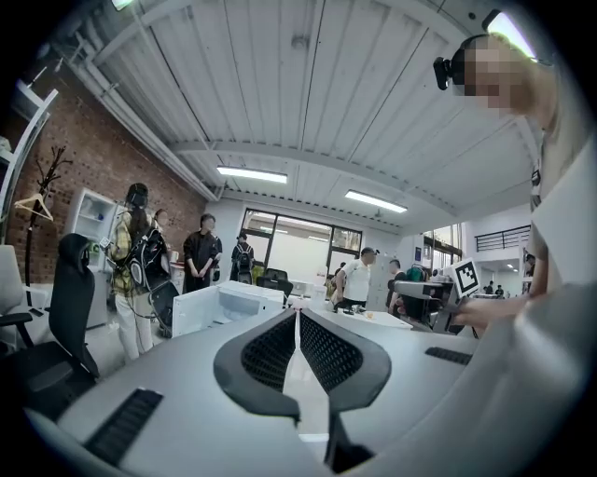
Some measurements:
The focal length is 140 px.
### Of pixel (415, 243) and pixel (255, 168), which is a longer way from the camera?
pixel (415, 243)

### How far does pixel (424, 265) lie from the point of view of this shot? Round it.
I'd say 4.0 metres.

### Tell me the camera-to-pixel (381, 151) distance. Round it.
1.6 metres.

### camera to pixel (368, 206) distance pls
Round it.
That's 3.2 metres.

